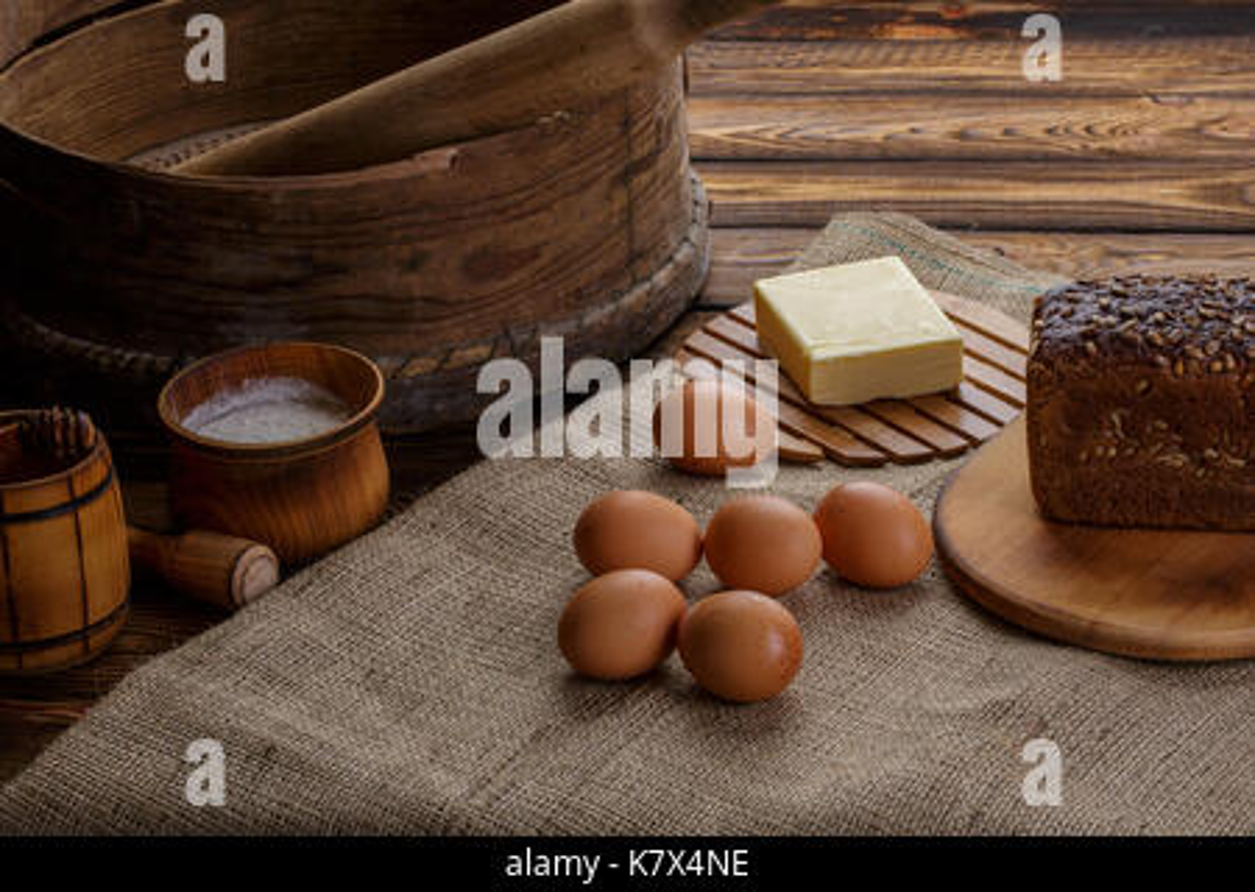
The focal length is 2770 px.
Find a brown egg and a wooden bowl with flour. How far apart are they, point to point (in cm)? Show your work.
Brown egg: pixel (620, 625), depth ≈ 114.8 cm
Wooden bowl with flour: pixel (277, 447), depth ≈ 119.8 cm
Offset across the image ≈ 16.6 cm
Depth offset = 119.8 - 114.8 = 5.0 cm
Total distance = √(offset across the image² + depth offset²) = √(16.6² + 5.0²) = 17.3 cm
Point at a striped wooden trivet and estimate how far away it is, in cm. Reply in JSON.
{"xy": [893, 416], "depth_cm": 134.1}
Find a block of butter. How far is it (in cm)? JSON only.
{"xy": [857, 333], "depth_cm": 135.6}
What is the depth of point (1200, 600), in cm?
118.2
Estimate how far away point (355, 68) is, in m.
1.556
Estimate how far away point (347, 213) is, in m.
1.260
